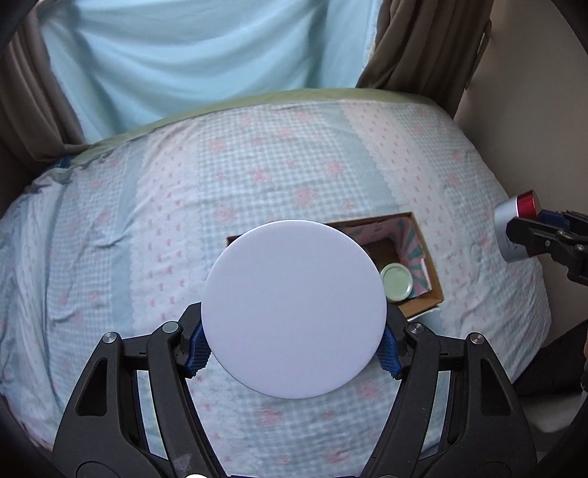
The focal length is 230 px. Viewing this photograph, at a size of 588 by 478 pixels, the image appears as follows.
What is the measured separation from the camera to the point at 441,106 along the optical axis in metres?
0.72

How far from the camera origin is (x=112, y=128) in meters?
0.66

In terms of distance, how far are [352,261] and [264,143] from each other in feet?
1.59

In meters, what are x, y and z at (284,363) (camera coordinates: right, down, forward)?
(-0.004, 0.051, 0.074)

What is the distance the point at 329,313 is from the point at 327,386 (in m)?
0.03

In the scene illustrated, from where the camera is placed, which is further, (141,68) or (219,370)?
(141,68)

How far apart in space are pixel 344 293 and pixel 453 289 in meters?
0.43

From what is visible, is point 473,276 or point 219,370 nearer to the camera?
point 219,370

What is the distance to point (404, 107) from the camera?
24.90 inches

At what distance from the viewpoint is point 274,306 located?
0.08 meters

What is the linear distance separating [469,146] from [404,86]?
33.2 cm

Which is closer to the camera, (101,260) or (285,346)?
(285,346)

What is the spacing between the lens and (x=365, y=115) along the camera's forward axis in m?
0.59

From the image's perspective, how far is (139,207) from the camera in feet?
1.39

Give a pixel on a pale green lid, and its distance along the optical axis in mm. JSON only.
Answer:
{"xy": [397, 283], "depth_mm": 342}

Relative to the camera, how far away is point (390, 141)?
545 millimetres

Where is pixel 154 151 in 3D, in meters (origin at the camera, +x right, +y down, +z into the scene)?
(-0.375, -0.202, 0.497)

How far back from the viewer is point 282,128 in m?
0.54

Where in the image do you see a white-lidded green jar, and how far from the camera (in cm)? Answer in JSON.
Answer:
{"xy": [294, 309], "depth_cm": 8.1}
